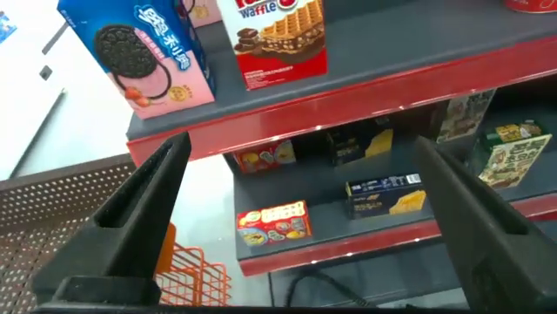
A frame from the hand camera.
3D distance between the spot at pixel <273, 266> and the spot at pixel <517, 188>: 59.0 cm
nearest pick (the spot at pixel <302, 113>, the spot at pixel <335, 174>): the spot at pixel <302, 113>
the spot at pixel <118, 75> camera depth: 29.3 cm
the spot at pixel <419, 187> → the spot at pixel <118, 75> length: 57.1 cm
